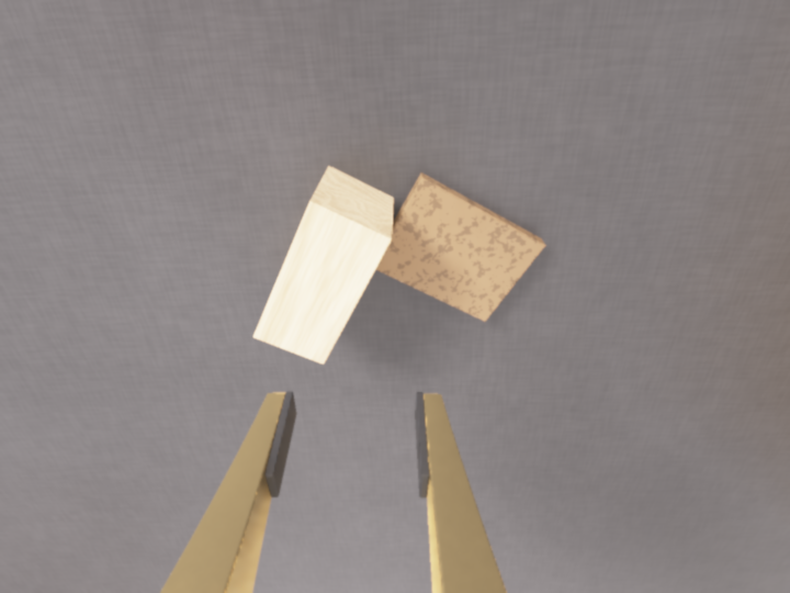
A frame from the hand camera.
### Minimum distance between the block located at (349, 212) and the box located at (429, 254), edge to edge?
0.4 cm

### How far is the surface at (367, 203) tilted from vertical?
0 degrees

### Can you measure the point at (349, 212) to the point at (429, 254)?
5.5 cm

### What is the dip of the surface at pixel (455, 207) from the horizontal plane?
1 degree

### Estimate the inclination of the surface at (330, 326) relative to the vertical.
90 degrees

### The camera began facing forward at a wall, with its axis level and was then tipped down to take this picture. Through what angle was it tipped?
58 degrees

